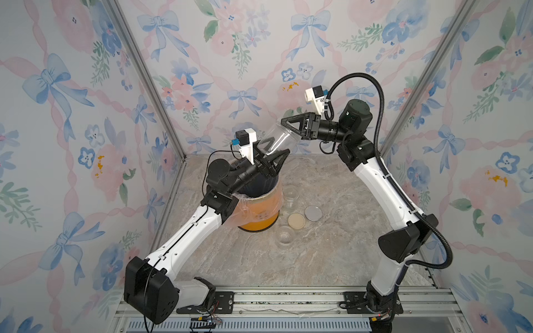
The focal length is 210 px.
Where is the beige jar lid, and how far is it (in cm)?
(296, 221), 95.8 cm
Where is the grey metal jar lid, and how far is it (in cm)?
(312, 213), 99.2 cm
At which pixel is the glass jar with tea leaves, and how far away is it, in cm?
(290, 193), 93.7 cm
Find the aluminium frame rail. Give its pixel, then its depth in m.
(252, 309), 0.750 m
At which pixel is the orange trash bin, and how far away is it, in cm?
(262, 214), 82.2 cm
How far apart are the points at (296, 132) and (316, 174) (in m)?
0.636
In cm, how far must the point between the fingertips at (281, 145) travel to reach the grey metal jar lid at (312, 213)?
49.6
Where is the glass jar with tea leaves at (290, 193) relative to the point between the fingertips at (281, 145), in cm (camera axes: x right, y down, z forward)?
6.2, 16.8, 32.7
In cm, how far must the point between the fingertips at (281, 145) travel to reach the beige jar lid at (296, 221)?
46.5
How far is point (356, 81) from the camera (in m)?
0.938
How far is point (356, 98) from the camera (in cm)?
99.5
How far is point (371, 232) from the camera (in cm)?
93.8
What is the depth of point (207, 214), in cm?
51.9
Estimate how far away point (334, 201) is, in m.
1.044
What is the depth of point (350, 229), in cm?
94.7
